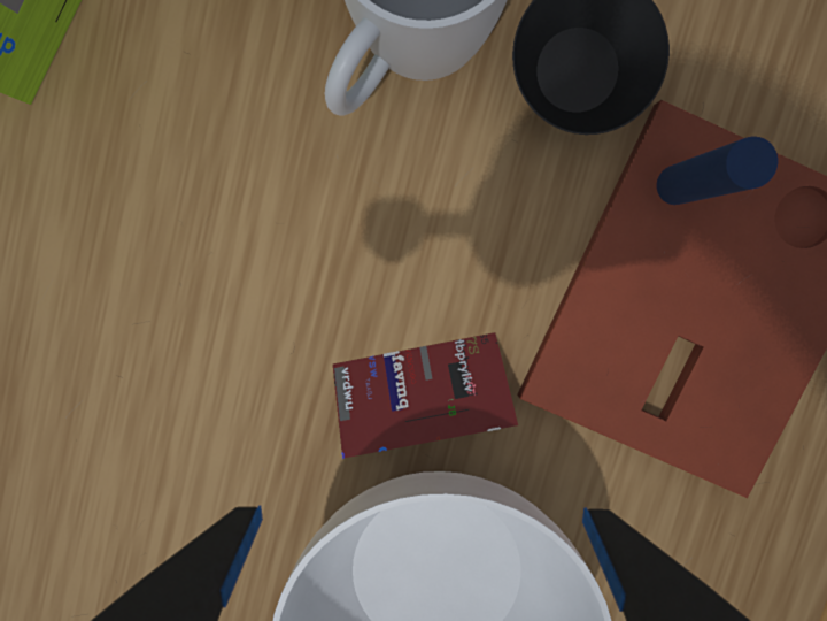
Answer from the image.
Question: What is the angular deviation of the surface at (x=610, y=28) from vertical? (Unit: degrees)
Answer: 39 degrees

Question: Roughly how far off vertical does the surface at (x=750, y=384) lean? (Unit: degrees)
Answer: 90 degrees

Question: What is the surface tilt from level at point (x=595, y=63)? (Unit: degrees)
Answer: 0 degrees

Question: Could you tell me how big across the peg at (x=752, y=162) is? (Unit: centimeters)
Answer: 2.3 cm

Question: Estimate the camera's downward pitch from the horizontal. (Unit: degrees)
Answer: 84 degrees

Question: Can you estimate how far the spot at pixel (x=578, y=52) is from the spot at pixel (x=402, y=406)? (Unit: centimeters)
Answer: 22.7 cm

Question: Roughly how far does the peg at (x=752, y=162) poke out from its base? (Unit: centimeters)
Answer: 6.7 cm

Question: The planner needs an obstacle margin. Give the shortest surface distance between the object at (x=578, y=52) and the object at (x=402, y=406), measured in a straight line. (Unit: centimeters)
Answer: 12.0 cm

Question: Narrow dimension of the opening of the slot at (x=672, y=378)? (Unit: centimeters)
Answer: 1.7 cm

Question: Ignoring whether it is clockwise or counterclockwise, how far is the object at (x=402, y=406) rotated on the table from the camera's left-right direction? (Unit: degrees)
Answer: 11 degrees

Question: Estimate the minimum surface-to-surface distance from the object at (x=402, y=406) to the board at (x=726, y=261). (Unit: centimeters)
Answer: 0.6 cm

